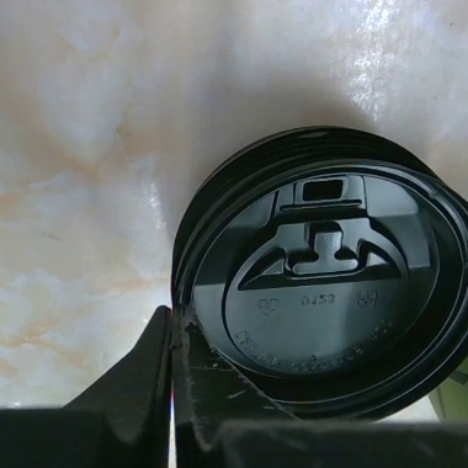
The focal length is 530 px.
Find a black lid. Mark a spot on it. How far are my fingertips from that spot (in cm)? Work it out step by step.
Where the fingertips would meet: pixel (173, 318), depth ≈ 14.9 cm
Black lid: pixel (333, 255), depth ≈ 16.2 cm
Forward = object depth − fingertip depth = 16.2 − 14.9 = 1.3 cm
Right of the fingertips ≈ 4.9 cm
Down from the fingertips ≈ -1.7 cm
Total distance = √(forward² + right² + down²) = √(1.3² + 4.9² + (-1.7)²) = 5.3 cm
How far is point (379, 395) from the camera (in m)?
0.176
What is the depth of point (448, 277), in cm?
16.6
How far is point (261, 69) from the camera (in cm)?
16.1
